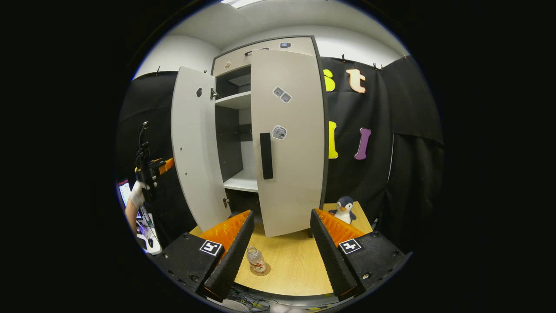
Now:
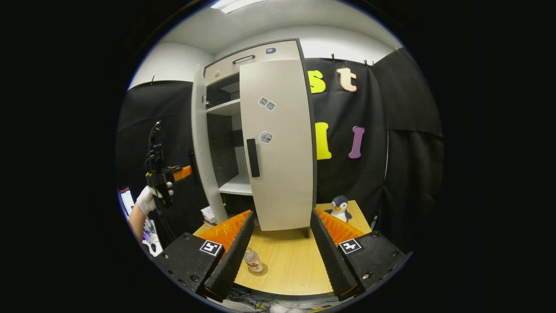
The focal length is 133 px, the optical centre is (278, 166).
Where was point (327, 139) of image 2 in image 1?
[335, 139]
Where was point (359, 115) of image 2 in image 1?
[366, 117]
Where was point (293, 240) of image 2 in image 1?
[297, 240]
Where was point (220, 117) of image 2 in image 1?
[226, 110]
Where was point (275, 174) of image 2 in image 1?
[286, 171]
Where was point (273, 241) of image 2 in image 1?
[276, 240]
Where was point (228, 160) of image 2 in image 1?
[233, 155]
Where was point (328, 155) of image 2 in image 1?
[335, 155]
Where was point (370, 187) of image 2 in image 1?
[373, 188]
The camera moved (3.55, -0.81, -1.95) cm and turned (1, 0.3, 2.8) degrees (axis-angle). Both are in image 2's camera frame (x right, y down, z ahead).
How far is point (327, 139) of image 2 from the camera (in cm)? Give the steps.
In image 1: (335, 139)
Lens distortion: too large to triangulate
Depth ≈ 90.3 cm
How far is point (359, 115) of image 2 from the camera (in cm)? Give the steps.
In image 1: (366, 117)
Lens distortion: too large to triangulate
Depth ≈ 80.7 cm
